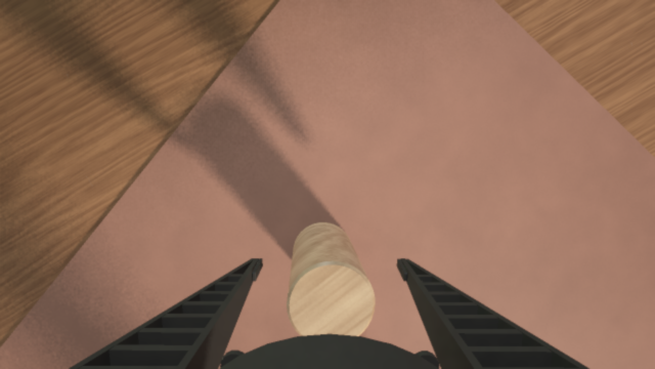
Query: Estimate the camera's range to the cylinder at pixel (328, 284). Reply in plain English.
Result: The distance from the camera to the cylinder at pixel (328, 284) is 145 mm.
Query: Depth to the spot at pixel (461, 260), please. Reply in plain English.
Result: The range from the camera to the spot at pixel (461, 260) is 228 mm.
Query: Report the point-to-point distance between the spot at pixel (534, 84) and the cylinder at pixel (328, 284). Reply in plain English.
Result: Measured in 3D, the distance from the spot at pixel (534, 84) to the cylinder at pixel (328, 284) is 180 mm.
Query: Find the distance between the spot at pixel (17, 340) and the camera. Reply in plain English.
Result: The spot at pixel (17, 340) is at a depth of 216 mm.
